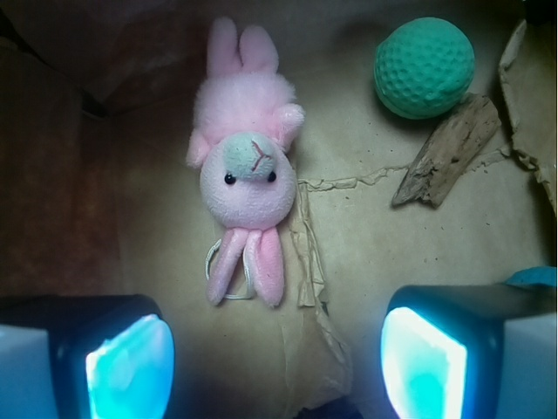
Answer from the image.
- Work out how far the pink bunny at (x=246, y=167) is from the camera's viewpoint. Answer in a sentence.
- The pink bunny at (x=246, y=167) lies at roughly 3.9 inches from the camera.
- What's the z-distance of the point at (x=350, y=207) from the camera? Answer in a sentence.
- From where the picture was taken, the point at (x=350, y=207) is about 5.1 inches away.
- How far from the camera would you say the point at (x=75, y=143) is? Answer in a sentence.
- The distance between the camera and the point at (x=75, y=143) comes out to 4.9 inches.
- Camera distance of the point at (x=464, y=192)? Answer in a sentence.
- The scene depth at the point at (x=464, y=192) is 4.9 inches.
- What distance is the point at (x=330, y=188) from the camera at? Answer in a sentence.
- The camera sees the point at (x=330, y=188) at a depth of 5.1 inches.
- Guess how far the point at (x=282, y=216) is from the lens. Answer in a sentence.
- The point at (x=282, y=216) sits 4.5 inches from the camera.
- How far from the camera would you say the point at (x=422, y=94) is? Answer in a sentence.
- By my estimate, the point at (x=422, y=94) is 4.3 inches from the camera.
